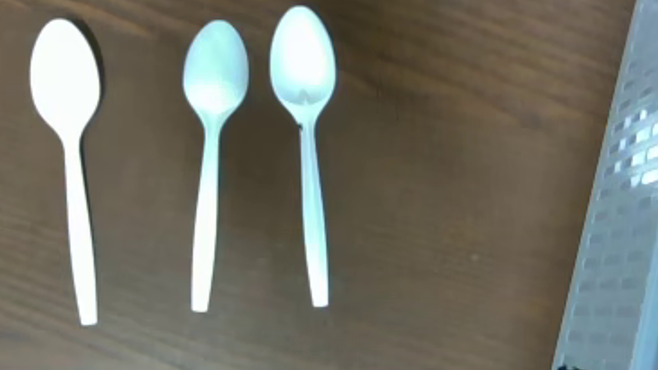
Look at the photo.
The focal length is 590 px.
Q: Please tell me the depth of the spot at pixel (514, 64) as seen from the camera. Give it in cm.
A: 36.9
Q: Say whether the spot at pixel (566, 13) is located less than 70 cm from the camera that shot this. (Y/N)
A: Y.
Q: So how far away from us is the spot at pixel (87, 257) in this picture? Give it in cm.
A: 30.7
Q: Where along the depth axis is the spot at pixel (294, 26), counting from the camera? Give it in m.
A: 0.338
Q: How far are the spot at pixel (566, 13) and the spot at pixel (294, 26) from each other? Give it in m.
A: 0.172
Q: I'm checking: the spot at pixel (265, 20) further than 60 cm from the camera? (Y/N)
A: N.
